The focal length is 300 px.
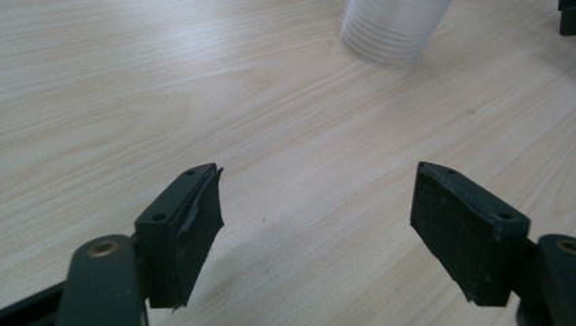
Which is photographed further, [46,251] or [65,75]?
[65,75]

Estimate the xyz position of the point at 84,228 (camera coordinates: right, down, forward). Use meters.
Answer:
(-0.092, 0.030, 0.132)

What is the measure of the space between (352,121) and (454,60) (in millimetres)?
132

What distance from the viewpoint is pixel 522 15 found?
321mm

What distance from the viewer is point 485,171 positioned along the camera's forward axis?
0.612ft

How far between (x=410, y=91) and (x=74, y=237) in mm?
224

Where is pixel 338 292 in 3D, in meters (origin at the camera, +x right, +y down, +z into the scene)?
(0.023, 0.059, 0.133)

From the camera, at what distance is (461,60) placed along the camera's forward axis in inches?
9.98

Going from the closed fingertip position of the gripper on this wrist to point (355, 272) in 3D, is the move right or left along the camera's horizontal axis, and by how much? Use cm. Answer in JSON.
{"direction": "right", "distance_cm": 2.2}

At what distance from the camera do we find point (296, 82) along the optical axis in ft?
0.675

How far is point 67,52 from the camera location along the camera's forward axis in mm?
189

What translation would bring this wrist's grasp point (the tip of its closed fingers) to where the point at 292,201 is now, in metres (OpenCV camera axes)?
(-0.007, 0.013, 0.041)

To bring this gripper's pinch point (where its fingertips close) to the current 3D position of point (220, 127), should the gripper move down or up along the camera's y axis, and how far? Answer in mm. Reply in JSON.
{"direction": "up", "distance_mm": 29}

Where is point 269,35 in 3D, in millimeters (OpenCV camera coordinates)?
(-15, -100, 230)

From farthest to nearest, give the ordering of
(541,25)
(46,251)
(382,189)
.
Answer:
(541,25)
(382,189)
(46,251)

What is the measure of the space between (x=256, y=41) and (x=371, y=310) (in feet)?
0.637

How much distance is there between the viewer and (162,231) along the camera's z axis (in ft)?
0.215

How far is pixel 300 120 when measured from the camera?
18.7 centimetres

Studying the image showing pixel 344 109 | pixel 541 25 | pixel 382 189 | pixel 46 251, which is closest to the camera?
pixel 46 251

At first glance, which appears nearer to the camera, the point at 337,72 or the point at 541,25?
the point at 337,72

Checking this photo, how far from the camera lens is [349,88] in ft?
0.689

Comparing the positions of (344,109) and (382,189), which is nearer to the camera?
(382,189)

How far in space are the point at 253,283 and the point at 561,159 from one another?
0.225m

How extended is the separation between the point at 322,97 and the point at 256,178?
8.0cm

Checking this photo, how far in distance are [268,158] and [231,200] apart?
3.3 cm

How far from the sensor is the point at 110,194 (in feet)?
0.467

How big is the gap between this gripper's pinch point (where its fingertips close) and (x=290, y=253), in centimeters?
4.5
